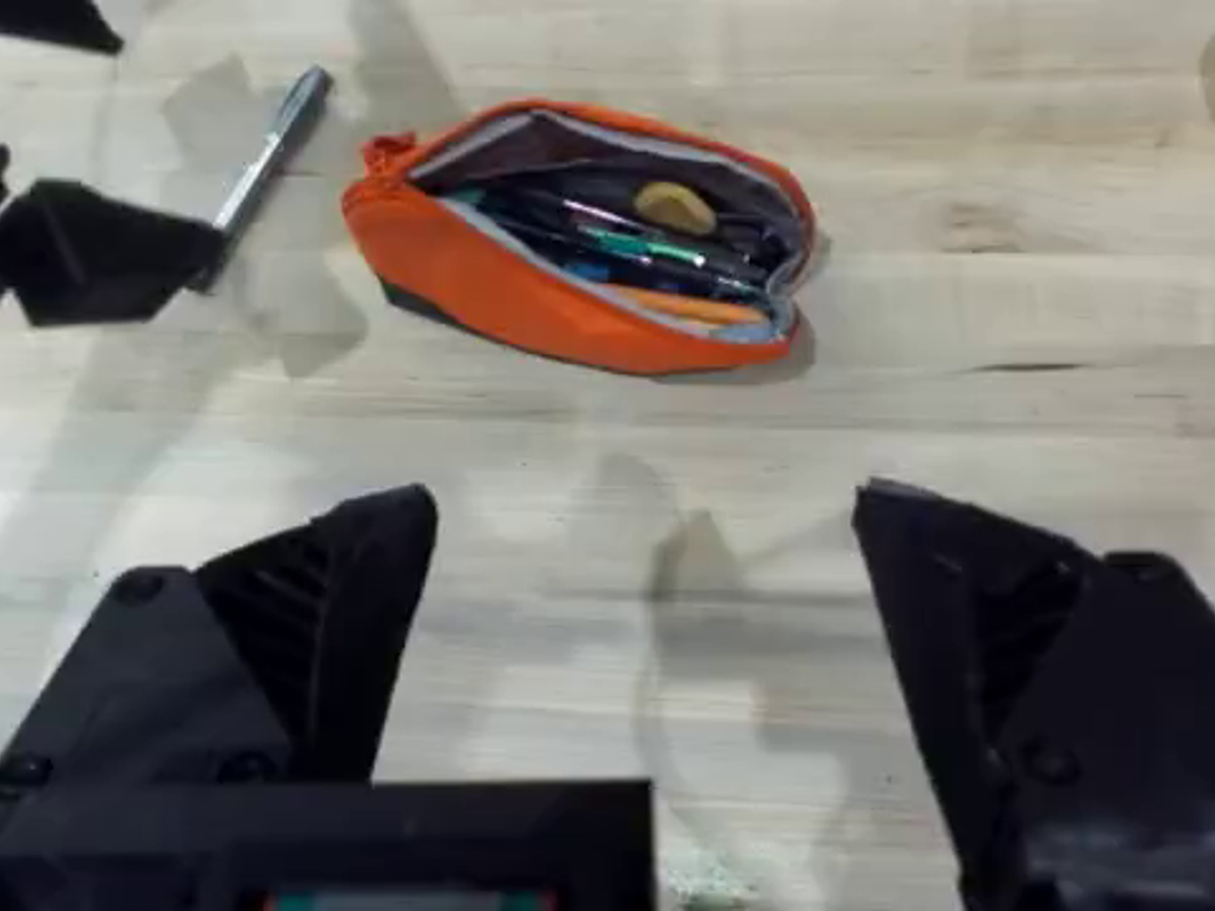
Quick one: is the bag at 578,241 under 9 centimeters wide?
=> Nope.
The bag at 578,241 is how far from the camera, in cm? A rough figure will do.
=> 45 centimeters.
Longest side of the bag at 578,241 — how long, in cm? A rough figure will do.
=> 21 centimeters.
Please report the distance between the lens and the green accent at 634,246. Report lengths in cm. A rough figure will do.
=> 45 centimeters.
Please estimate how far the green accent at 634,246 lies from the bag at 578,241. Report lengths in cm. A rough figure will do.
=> 3 centimeters.
